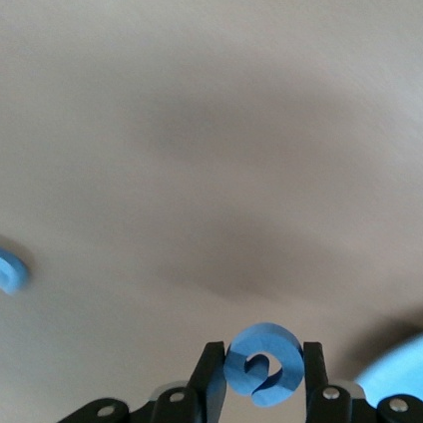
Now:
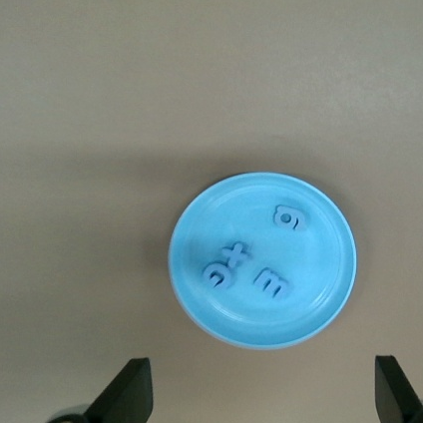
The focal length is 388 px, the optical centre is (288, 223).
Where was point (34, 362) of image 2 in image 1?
[39, 421]
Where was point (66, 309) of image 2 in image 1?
[117, 375]
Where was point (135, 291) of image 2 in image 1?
[237, 396]
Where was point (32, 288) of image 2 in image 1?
[78, 325]
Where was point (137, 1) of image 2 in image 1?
out of view
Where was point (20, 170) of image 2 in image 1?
[135, 138]
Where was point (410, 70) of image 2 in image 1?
out of view
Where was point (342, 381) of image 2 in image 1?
out of view
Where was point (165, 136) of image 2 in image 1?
[422, 183]
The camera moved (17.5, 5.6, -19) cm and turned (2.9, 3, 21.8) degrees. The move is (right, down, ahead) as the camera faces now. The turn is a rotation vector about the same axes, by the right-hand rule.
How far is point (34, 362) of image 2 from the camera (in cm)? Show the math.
Match in image 1: (39, 421)
Lens distortion: small
With the camera's turn undone = (39, 421) rotated by (-2.9, -3, -21.8) degrees = (103, 541)
Shift in y = 541 - 362 = 179 px
Pixels from centre = 541 - 223 = 318 px
Depth = (focal length * move down - pixels from centre * move ahead) / shift = (388 * 5.6 - 318 * (-19)) / 179 = (2172.8 - (-6042)) / 179 = 8214.8 / 179 = 45.9 cm
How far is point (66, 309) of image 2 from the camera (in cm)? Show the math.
Match in image 1: (117, 375)
Lens distortion: small
With the camera's turn undone = (117, 375) rotated by (-2.9, -3, -21.8) degrees = (164, 461)
Shift in y = 461 - 309 = 152 px
Pixels from centre = 461 - 223 = 238 px
Depth = (focal length * move down - pixels from centre * move ahead) / shift = (388 * 5.6 - 238 * (-19)) / 152 = (2172.8 - (-4522)) / 152 = 6694.8 / 152 = 44.0 cm
